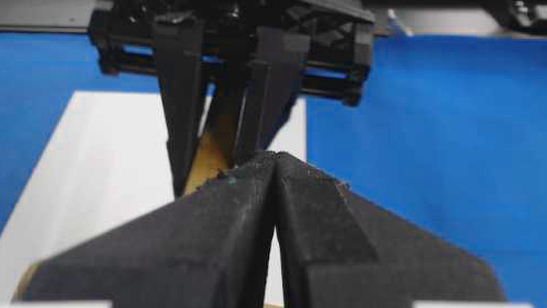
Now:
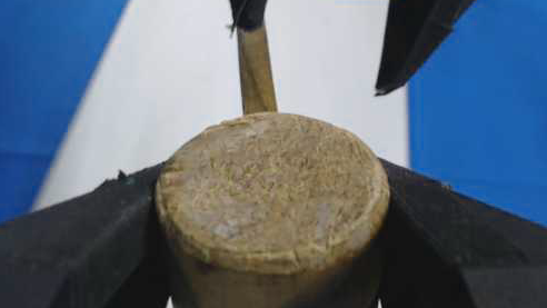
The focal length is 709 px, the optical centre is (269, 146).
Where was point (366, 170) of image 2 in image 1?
moved
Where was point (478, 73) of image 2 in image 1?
[372, 161]
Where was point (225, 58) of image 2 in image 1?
[153, 156]
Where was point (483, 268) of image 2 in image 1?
on the gripper
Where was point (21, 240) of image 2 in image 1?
on the gripper
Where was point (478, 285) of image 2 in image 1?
on the gripper
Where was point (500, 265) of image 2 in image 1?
on the gripper
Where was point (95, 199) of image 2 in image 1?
on the gripper
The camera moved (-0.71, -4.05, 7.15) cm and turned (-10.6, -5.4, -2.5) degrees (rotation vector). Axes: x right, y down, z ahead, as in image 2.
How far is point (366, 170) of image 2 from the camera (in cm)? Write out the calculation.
Same point in image 1: it moved, so can't triangulate
Depth by eye: about 12.7 cm
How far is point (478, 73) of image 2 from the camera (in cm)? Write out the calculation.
Same point in image 1: (372, 161)
Lens distortion: small
Without the rotation = (372, 161) rotated by (10.6, 5.4, 2.5) degrees = (445, 34)
Shift in y = 34 - 73 = -39 px
Pixels from centre = 34 - 146 = -112 px
Depth = (focal length * move down - pixels from centre * move ahead) / shift = (709 * (-4.05) - (-112) * 7.15) / (-39) = (-2871.45 - (-800.8)) / (-39) = -2070.65 / (-39) = 53.1 cm
